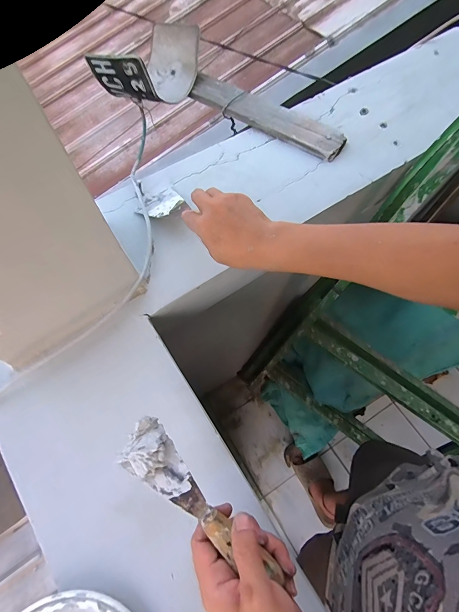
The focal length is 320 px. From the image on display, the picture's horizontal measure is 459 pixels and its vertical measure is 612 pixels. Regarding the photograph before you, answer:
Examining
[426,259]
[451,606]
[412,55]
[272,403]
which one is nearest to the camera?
[451,606]

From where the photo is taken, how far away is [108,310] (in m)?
0.44

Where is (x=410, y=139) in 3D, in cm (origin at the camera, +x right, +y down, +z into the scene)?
(31.3, -28.8, 55.7)

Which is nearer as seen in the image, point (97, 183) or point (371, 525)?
point (371, 525)

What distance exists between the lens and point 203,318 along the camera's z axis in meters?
1.25

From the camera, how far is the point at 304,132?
550mm

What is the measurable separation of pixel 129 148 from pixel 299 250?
210.9cm

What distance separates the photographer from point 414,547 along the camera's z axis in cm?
27.3

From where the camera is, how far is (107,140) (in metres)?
2.17

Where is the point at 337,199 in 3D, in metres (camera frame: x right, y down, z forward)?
(0.171, -0.167, 0.509)

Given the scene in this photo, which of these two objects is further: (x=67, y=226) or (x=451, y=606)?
(x=67, y=226)

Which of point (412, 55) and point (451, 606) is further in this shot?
point (412, 55)

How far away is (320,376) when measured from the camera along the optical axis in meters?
0.93

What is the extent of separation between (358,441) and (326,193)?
810mm

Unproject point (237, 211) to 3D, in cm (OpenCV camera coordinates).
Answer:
(0.9, -10.2, 34.6)

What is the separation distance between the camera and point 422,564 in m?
0.25

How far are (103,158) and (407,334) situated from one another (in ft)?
6.76

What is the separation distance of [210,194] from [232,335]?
928 millimetres

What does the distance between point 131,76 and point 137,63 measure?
0.097ft

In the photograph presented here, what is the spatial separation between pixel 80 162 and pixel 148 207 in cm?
204.4

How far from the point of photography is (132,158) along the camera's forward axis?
2.06 metres

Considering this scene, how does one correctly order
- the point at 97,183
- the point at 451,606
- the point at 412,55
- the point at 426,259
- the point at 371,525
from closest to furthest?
the point at 451,606 → the point at 426,259 → the point at 371,525 → the point at 412,55 → the point at 97,183

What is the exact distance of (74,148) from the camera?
7.018 feet
